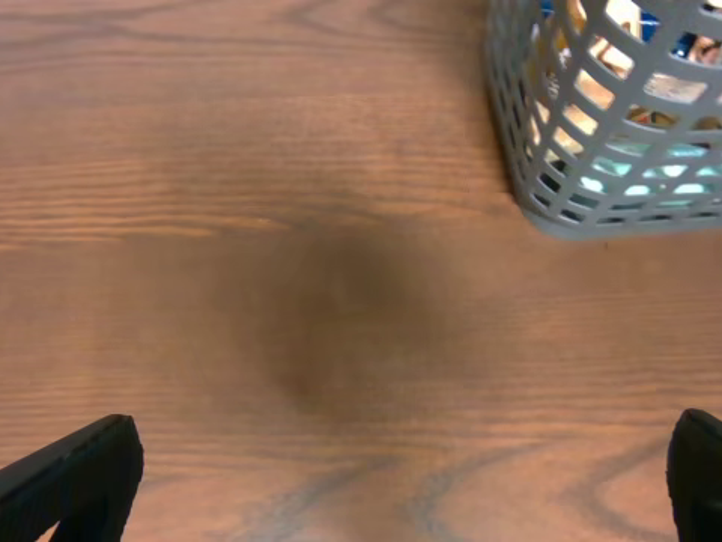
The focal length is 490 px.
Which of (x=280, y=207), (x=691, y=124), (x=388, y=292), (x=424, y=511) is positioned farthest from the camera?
(x=280, y=207)

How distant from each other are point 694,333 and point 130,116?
51.0 centimetres

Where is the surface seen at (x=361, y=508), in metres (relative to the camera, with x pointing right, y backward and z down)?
(0.001, -0.316, 0.154)

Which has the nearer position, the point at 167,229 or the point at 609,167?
the point at 609,167

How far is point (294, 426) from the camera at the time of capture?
13.25 inches

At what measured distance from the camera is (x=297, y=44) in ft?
1.60

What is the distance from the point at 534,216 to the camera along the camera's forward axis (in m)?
0.39

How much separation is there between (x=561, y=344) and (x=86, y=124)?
17.73 inches

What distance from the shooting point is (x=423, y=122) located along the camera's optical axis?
448 millimetres

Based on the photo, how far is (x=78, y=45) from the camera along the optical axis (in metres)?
0.49

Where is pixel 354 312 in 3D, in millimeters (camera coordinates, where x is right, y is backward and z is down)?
(-5, -371, 31)

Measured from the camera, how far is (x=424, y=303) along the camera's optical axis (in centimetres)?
37.4

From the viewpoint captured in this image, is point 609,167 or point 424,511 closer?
point 609,167

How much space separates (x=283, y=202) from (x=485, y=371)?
211 millimetres

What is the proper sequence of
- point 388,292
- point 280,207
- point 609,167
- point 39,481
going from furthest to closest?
1. point 280,207
2. point 388,292
3. point 609,167
4. point 39,481

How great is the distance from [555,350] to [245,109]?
34.0cm

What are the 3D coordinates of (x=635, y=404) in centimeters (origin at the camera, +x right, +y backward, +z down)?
(19.6, -34.2, 9.5)

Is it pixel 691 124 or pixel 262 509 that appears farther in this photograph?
pixel 262 509

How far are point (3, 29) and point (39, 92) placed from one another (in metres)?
0.10

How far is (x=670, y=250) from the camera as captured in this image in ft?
1.29

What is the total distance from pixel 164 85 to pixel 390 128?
0.721ft

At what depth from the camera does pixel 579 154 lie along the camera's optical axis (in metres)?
0.29

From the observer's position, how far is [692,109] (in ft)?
0.74
